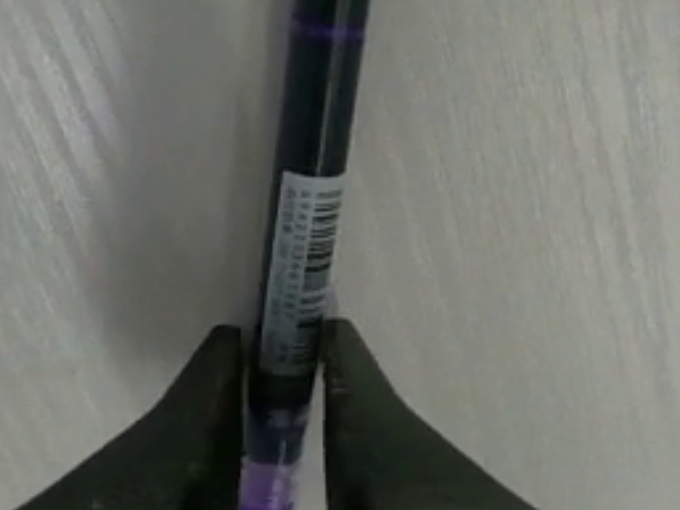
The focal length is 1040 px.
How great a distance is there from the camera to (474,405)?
15.8 centimetres

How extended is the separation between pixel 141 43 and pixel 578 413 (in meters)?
0.085

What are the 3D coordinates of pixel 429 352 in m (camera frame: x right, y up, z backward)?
(0.013, -0.014, -0.154)

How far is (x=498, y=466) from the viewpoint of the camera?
16.3 centimetres

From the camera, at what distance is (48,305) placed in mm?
147

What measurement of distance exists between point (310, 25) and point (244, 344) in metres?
0.050

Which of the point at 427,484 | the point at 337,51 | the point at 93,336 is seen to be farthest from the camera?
the point at 93,336

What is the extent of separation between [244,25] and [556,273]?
0.057 meters

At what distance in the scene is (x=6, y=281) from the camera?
145mm

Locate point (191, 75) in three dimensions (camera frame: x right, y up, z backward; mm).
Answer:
(-19, 24, -134)

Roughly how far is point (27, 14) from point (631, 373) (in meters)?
0.100

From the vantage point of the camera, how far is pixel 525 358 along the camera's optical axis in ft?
0.509

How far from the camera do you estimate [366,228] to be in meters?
0.145

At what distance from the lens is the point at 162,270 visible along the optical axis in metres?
0.146

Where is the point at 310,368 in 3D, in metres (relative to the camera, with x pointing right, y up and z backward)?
(-0.004, -0.016, -0.145)

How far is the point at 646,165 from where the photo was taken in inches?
5.65

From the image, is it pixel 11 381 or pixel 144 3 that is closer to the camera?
pixel 144 3

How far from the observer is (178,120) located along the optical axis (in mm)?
137

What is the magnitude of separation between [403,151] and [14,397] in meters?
0.068

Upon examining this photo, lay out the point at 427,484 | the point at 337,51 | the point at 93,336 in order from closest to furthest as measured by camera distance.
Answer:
the point at 427,484, the point at 337,51, the point at 93,336

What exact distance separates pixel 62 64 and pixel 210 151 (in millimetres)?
23

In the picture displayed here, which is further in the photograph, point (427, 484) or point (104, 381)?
point (104, 381)

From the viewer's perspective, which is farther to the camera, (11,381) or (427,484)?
(11,381)
